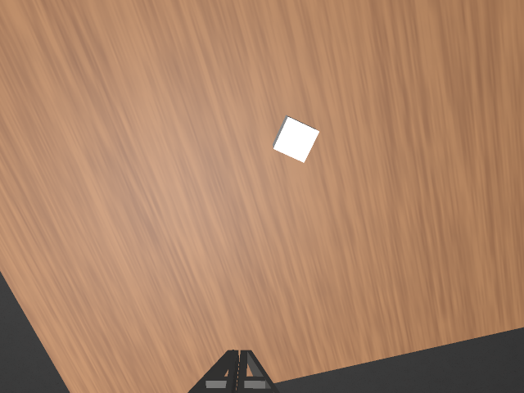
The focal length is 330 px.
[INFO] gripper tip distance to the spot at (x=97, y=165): 12.2 inches.
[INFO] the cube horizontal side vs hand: Right.
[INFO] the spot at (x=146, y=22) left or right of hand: Left.
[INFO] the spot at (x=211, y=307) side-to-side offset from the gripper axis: Left 2.3 inches.
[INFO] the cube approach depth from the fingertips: 8.8 inches.
